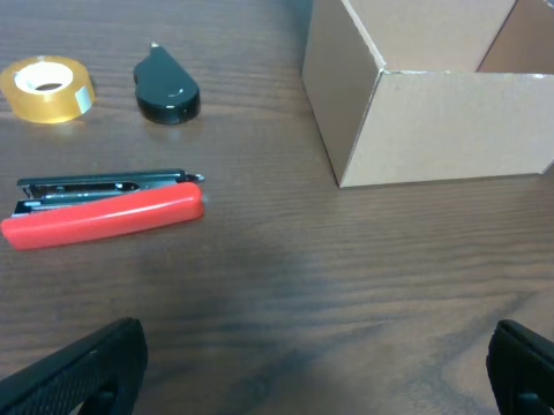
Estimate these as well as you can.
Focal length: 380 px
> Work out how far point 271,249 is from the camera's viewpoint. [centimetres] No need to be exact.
24 centimetres
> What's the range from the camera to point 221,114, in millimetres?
308 millimetres
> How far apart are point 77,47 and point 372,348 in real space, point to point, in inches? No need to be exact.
13 inches
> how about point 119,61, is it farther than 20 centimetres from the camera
yes
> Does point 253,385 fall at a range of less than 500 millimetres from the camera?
yes
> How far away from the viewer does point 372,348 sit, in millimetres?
206 millimetres
